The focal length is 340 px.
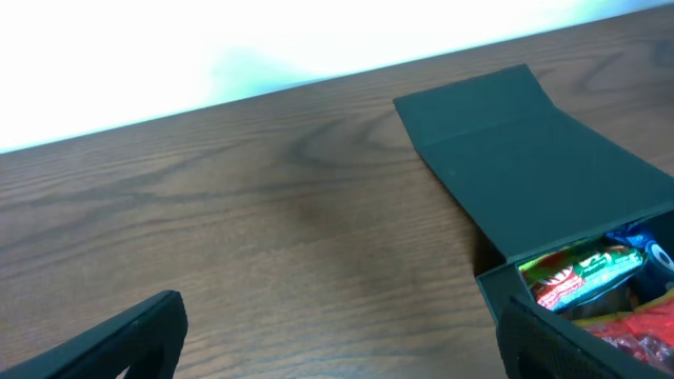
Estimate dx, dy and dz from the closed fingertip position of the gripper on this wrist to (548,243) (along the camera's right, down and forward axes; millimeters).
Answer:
(180, 13, 197)

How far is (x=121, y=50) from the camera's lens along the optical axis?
37.6 centimetres

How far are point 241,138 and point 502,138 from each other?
320mm

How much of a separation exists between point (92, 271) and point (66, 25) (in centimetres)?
25.3

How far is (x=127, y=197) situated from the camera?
0.397 metres

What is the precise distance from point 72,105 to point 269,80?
247 millimetres

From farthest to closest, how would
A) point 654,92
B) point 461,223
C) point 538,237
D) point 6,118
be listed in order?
point 654,92 → point 6,118 → point 461,223 → point 538,237

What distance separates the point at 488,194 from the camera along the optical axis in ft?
1.138

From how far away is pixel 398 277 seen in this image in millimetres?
363

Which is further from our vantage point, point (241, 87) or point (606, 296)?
point (241, 87)

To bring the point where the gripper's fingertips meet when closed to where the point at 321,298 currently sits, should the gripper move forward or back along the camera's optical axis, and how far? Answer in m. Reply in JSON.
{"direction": "forward", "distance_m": 0.260}

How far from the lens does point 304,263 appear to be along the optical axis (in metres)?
0.368

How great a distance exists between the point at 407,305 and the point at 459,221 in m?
0.113

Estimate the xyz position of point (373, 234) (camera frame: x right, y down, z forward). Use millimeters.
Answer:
(37, 49, 381)

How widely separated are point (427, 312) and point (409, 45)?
1.146 feet

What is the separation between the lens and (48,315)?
1.140 feet

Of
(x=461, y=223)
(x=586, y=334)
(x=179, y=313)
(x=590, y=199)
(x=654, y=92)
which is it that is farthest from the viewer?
(x=654, y=92)

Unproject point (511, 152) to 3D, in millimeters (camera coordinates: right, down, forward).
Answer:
(197, -44, 391)

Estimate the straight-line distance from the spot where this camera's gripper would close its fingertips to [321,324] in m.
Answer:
0.270

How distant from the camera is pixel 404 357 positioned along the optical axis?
1.095ft

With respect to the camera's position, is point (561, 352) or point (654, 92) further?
point (654, 92)

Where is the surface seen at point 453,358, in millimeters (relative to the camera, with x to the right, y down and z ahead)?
(111, 165, 334)

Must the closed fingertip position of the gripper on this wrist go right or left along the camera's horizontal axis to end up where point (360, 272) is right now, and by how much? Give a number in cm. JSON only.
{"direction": "right", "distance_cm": 2.3}

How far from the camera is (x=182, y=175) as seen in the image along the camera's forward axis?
0.409 metres

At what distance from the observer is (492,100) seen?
0.449m

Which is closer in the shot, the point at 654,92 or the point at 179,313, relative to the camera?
the point at 179,313

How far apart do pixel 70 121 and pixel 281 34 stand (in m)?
0.301
